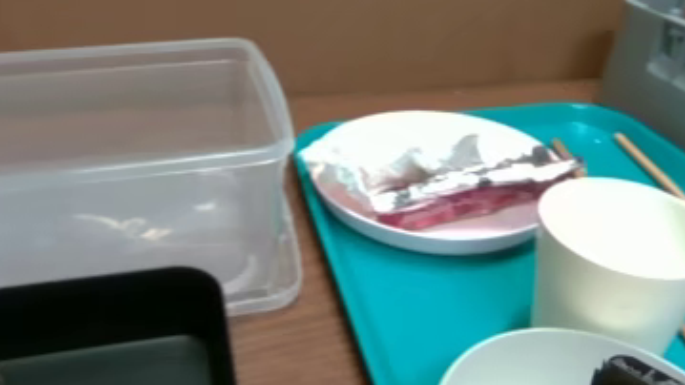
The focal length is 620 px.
Query: Tell me the depth offset from the spot at column 615, row 202 to the spot at column 535, row 82.
[A] 360 millimetres
[B] 914 millimetres
[C] 574 millimetres
[D] 1454 millimetres
Result: A
Query: Tell me the depth offset from the spot at column 145, row 382 to the spot at column 651, row 113.
[A] 155 millimetres
[B] 252 millimetres
Result: B
Query: Tell me the depth offset from the spot at column 155, row 189 to the spot at column 577, row 82.
[A] 684 millimetres
[B] 208 millimetres
[C] 377 millimetres
[D] 114 millimetres
Result: C
